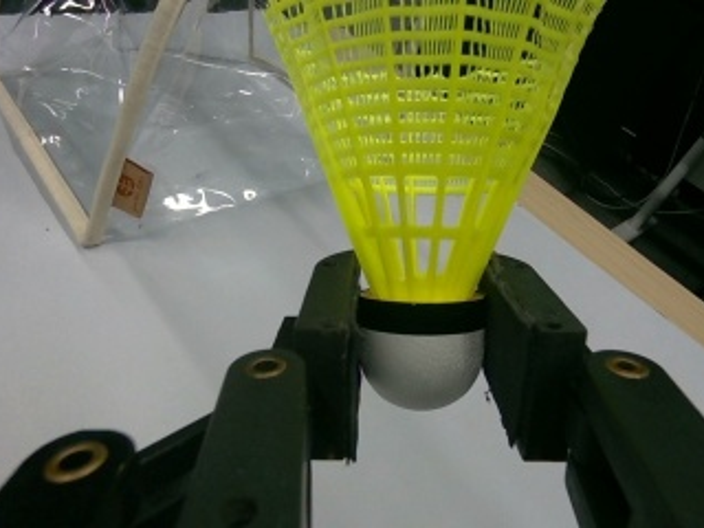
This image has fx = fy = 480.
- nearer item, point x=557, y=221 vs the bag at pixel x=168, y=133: the bag at pixel x=168, y=133
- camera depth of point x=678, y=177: 1371 millimeters
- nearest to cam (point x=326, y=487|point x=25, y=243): point x=326, y=487
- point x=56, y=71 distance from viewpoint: 390 millimeters
